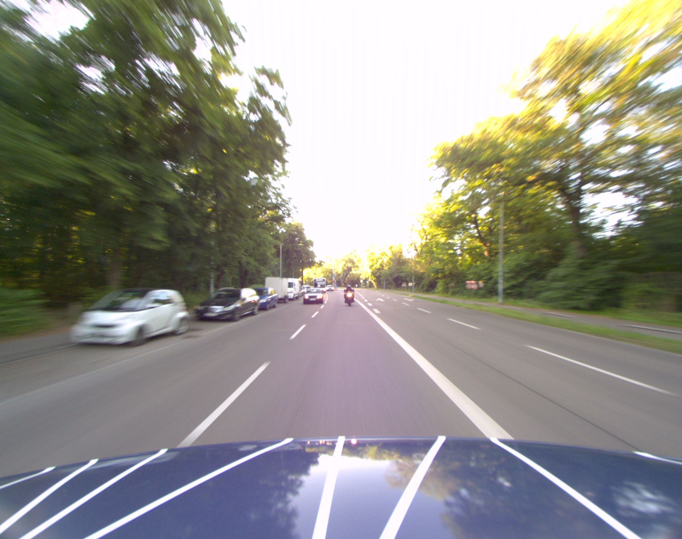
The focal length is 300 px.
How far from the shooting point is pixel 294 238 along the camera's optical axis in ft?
211

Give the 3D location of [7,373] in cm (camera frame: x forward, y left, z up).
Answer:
(588, 672, -209)

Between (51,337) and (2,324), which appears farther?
(51,337)

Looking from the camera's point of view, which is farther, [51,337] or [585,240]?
[585,240]

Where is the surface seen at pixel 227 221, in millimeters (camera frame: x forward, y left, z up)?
(19589, 7391, 3094)

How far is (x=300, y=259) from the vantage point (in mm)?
64197

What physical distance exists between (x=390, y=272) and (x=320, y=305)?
4585 centimetres

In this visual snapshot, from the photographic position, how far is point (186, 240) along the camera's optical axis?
1720 centimetres

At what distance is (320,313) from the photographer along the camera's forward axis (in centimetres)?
1780

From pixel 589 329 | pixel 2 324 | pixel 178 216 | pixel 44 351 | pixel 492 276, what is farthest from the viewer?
pixel 492 276

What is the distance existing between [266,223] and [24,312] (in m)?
21.7

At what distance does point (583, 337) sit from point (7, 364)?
50.1ft

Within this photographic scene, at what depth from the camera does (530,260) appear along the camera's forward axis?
21300 millimetres

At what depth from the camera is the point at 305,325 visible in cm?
1255

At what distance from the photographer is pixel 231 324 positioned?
524 inches

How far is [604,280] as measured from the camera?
46.1 ft

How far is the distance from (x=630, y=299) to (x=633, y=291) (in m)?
0.36

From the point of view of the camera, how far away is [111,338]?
7.41 meters

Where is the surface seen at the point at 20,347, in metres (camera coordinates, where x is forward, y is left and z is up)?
(7.92, 8.65, -2.13)

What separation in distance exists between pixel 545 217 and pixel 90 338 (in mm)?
28148

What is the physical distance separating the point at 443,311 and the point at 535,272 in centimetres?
830

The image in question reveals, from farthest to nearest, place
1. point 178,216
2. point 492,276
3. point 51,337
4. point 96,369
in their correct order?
point 492,276 > point 178,216 > point 51,337 > point 96,369

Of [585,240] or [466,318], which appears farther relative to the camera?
[585,240]
